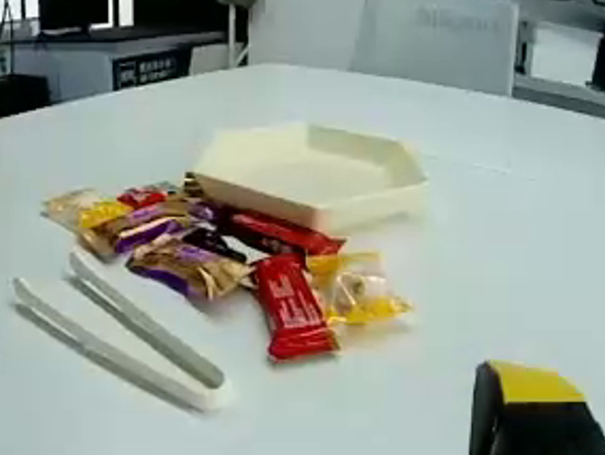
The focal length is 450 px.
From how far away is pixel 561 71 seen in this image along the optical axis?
6.110 feet

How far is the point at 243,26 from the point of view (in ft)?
8.839

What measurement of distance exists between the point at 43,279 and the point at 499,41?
113.6 cm

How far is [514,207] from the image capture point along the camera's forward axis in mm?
415

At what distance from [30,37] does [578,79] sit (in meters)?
3.308

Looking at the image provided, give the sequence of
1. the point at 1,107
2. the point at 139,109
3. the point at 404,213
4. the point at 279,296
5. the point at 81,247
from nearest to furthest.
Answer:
1. the point at 279,296
2. the point at 81,247
3. the point at 404,213
4. the point at 139,109
5. the point at 1,107

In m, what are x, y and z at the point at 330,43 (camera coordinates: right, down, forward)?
(0.199, -1.106, 2.577)

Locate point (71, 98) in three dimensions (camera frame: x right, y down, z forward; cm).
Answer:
(-128.9, -70.9, 219.4)

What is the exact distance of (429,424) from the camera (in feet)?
0.624

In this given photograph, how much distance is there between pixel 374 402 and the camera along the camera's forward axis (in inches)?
7.96

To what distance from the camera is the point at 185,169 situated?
44.9cm

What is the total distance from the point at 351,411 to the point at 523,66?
2088 mm

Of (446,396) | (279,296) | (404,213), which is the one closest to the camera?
(446,396)

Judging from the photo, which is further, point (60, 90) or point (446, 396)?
point (60, 90)

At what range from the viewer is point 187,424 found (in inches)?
7.08

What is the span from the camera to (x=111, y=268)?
0.916ft

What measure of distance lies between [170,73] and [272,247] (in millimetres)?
2348

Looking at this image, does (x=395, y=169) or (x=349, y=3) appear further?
(x=349, y=3)

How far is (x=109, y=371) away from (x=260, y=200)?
0.173 metres

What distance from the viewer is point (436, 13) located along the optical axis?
107.5cm

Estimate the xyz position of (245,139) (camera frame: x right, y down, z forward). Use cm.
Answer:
(-5.9, -9.2, 46.0)

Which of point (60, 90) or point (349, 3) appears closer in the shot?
point (60, 90)

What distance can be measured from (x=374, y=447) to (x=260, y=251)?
0.170 meters
